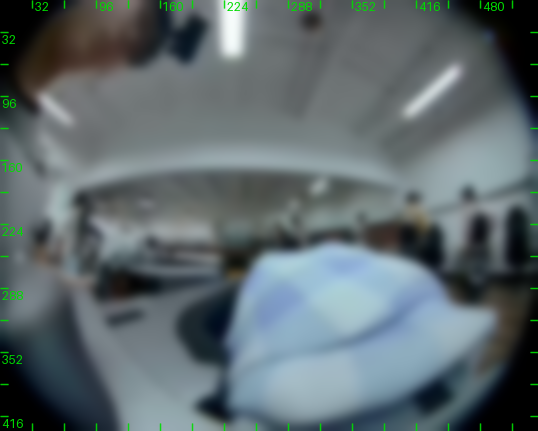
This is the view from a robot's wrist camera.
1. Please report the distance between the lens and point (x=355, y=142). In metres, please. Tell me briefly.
That's 2.07 meters.
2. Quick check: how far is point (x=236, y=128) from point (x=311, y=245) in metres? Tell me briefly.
I'd say 2.47 meters.
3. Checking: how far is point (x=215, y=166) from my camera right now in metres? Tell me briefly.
I'd estimate 1.66 meters.
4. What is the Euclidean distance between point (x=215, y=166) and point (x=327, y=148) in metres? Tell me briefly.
1.87 meters or so.
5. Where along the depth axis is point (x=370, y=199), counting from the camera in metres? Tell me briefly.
Point (x=370, y=199) sits about 3.21 meters away.
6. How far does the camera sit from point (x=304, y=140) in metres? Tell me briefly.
1.90 meters from the camera.
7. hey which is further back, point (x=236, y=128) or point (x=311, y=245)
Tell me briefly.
It's point (x=311, y=245).
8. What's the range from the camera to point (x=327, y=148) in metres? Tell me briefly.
Estimated at 1.93 meters.
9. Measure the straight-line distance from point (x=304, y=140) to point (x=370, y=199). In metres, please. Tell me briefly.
Best guess: 3.01 meters.
